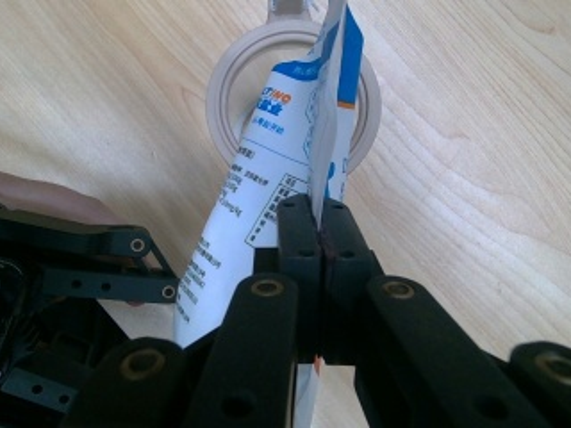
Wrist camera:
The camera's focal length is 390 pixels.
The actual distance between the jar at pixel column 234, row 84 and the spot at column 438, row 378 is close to 15.9 centimetres.
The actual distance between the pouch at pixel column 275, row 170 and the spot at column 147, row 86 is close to 16.9 centimetres.
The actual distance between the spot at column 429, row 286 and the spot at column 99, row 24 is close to 29.2 centimetres.
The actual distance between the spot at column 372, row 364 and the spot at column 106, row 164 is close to 24.4 centimetres.
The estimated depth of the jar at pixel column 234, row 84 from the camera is 18.0 centimetres.
